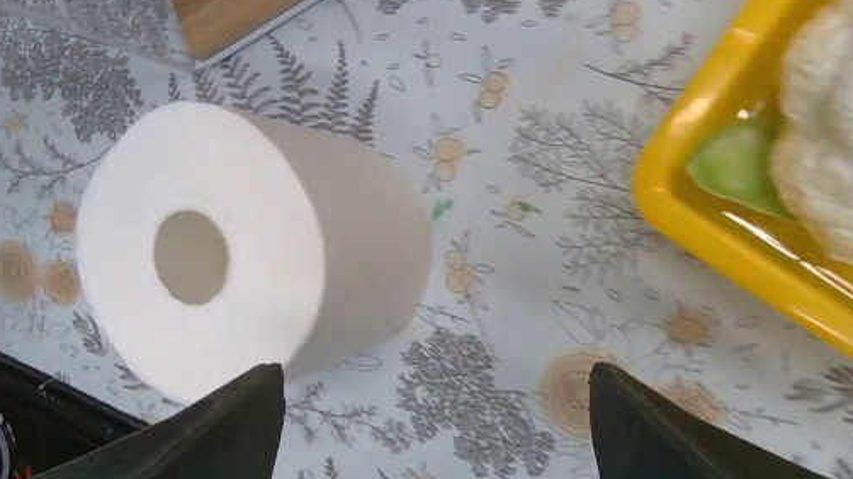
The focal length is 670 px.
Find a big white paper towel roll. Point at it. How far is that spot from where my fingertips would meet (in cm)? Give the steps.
Where the fingertips would meet: at (434, 382), depth ≈ 14.9 cm
Big white paper towel roll: at (245, 242), depth ≈ 23.3 cm
Ahead = object depth − fingertip depth = 23.3 − 14.9 = 8.4 cm
Right of the fingertips ≈ -6.7 cm
Down from the fingertips ≈ -3.8 cm
Straight-line distance = √(ahead² + right² + down²) = √(8.4² + (-6.7)² + (-3.8)²) = 11.4 cm
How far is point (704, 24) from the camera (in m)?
0.267
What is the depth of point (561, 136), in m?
0.291
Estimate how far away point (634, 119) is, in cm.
28.0
